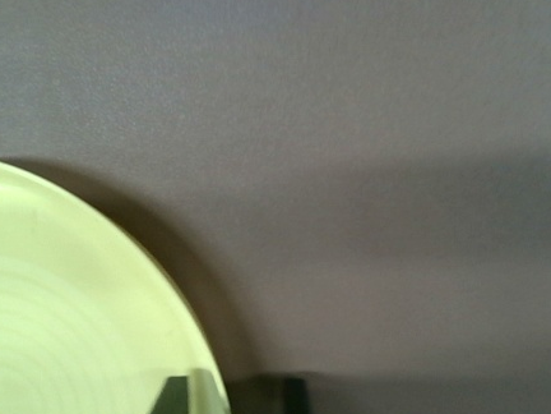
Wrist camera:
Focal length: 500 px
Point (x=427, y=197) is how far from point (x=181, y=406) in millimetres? 93 mm
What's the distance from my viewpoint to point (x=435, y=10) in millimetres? 134 mm
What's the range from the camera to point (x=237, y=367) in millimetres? 157 mm
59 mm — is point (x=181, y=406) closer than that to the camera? no
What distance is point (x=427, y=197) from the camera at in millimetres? 141 mm
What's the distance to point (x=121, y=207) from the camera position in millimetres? 156 mm
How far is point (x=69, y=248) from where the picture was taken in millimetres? 149 mm
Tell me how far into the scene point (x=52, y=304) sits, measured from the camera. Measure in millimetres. 154 mm
